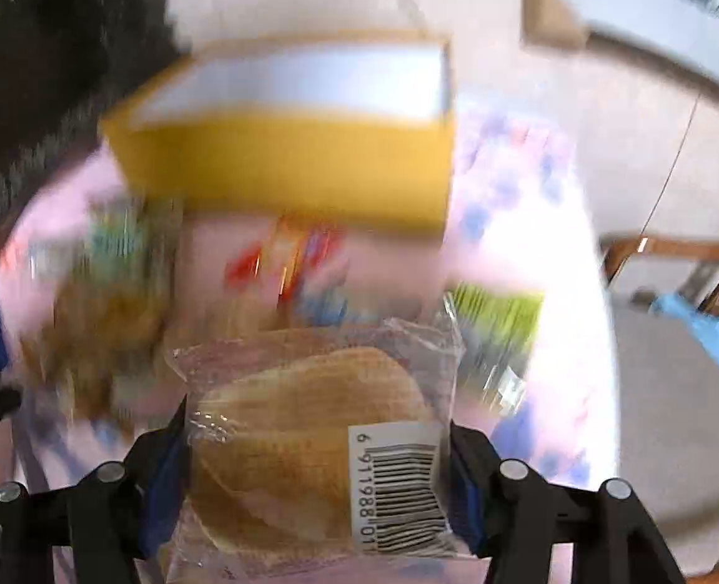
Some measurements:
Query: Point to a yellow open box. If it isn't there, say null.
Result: (292, 163)
